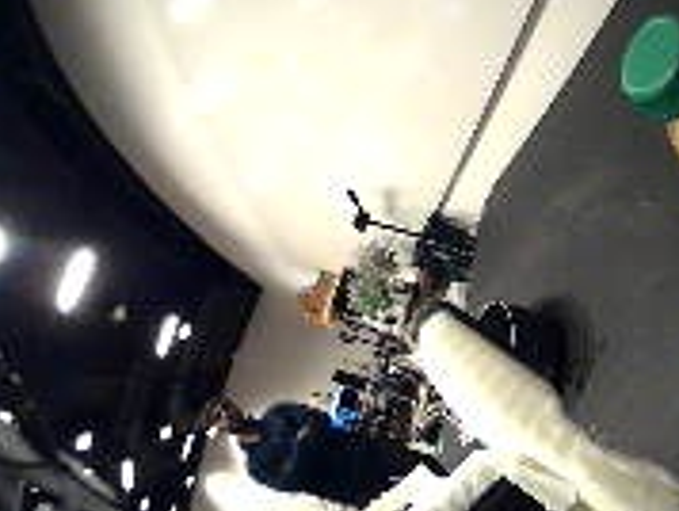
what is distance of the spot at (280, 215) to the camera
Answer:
2.19 m
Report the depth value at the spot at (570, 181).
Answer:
0.41 m
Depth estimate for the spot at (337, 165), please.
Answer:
1.29 m
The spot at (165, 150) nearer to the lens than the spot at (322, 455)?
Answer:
no
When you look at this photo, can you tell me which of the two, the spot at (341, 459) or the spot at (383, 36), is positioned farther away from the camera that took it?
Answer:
the spot at (341, 459)
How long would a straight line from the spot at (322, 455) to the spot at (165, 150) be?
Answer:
2.24 m
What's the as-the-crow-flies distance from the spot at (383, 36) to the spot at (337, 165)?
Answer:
0.69 m
